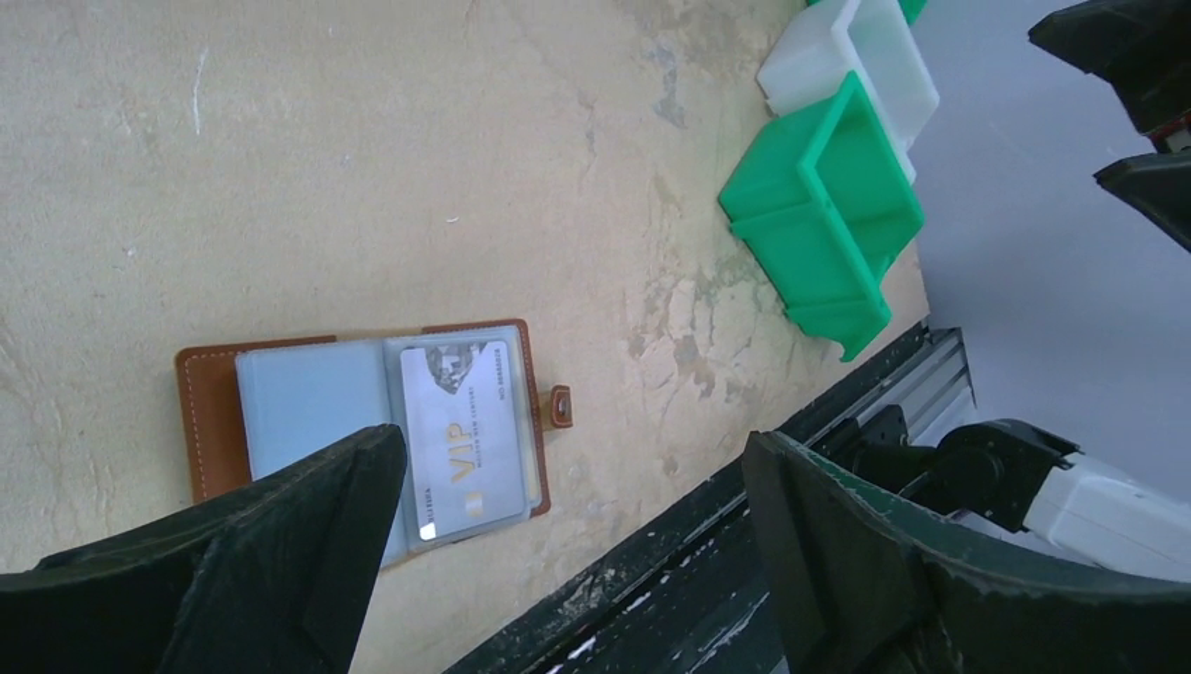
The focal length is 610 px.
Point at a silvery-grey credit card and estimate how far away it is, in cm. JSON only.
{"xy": [461, 420], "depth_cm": 28.5}
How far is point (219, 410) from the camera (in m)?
0.226
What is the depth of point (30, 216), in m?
0.203
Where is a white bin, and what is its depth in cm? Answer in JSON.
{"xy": [804, 69], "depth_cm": 46.1}
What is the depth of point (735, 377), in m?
0.443
